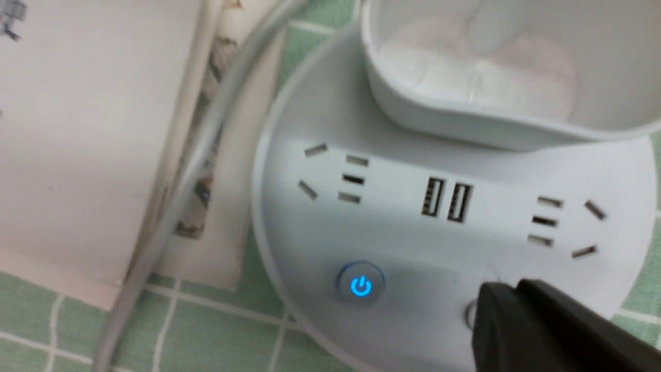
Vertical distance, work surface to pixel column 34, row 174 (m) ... 0.031
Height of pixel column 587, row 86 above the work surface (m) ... 0.024
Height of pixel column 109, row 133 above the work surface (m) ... 0.030
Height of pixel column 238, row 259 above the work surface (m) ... 0.000
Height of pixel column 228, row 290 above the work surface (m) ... 0.000
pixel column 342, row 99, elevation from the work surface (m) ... 0.025
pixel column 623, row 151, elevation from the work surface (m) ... 0.025
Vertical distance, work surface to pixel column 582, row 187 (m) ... 0.026
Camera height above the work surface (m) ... 0.181
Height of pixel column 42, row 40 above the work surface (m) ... 0.029
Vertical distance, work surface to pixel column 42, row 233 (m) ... 0.033
